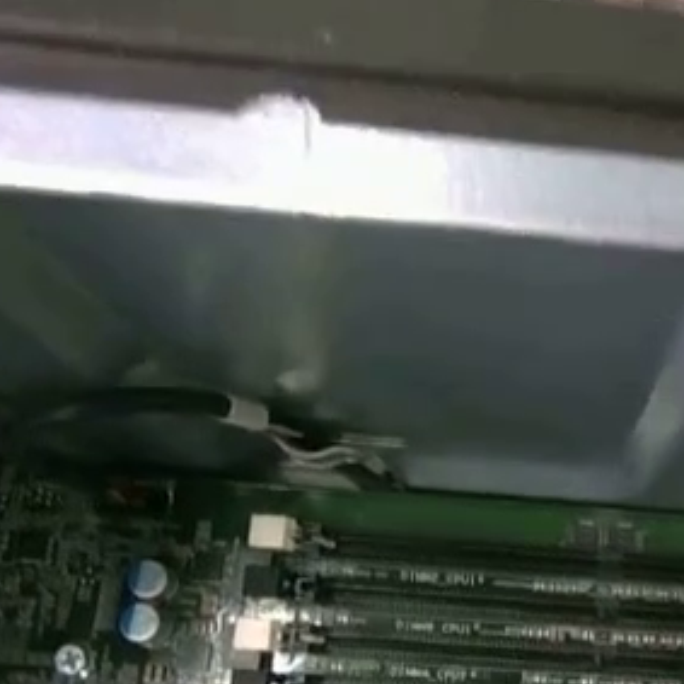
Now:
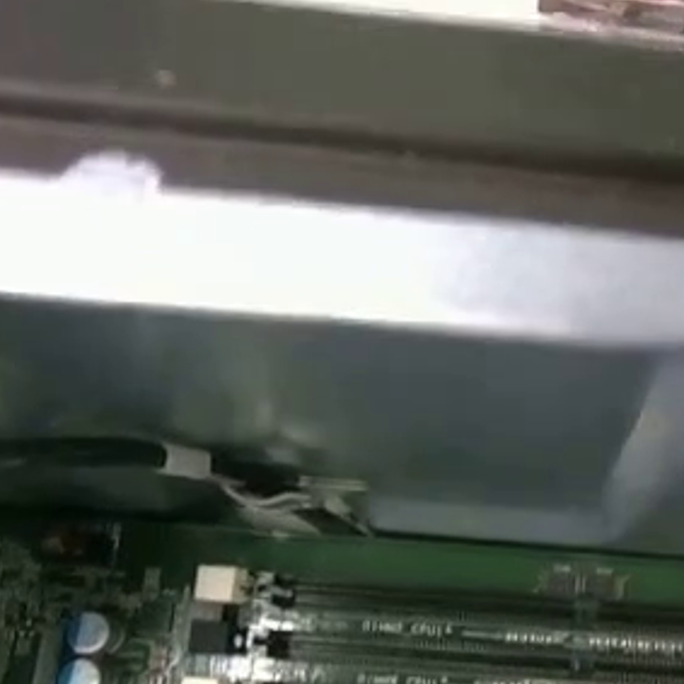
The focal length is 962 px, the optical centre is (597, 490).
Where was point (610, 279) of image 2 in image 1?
[675, 197]
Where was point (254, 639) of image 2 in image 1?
[302, 585]
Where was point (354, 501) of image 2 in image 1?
[391, 459]
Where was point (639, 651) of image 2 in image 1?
[658, 599]
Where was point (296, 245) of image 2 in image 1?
[427, 169]
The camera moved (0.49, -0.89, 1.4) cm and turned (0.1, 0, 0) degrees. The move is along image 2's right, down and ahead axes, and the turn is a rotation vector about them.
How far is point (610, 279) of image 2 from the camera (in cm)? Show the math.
Match in image 1: (675, 197)
Lens distortion: small
Corrected for the turn = (675, 197) rotated by (-0.1, 0, 0) degrees = (675, 199)
Parallax in y = 199 - 279 = -80 px
Pixels from centre = 199 - 490 = -291 px
Depth = (focal length · move down - pixels from centre · move ahead) / parallax = (962 · (-0.89) - (-291) · 1.4) / (-80) = (-856.18 - (-407.4)) / (-80) = -448.78 / (-80) = 5.6 cm
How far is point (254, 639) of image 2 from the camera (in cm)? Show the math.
Match in image 1: (302, 585)
Lens distortion: small
Corrected for the turn = (302, 585) rotated by (-0.1, 0, 0) degrees = (302, 587)
Parallax in y = 587 - 639 = -52 px
Pixels from centre = 587 - 490 = 97 px
Depth = (focal length · move down - pixels from centre · move ahead) / parallax = (962 · (-0.89) - 97 · 1.4) / (-52) = (-856.18 - 135.8) / (-52) = -991.98 / (-52) = 19.1 cm
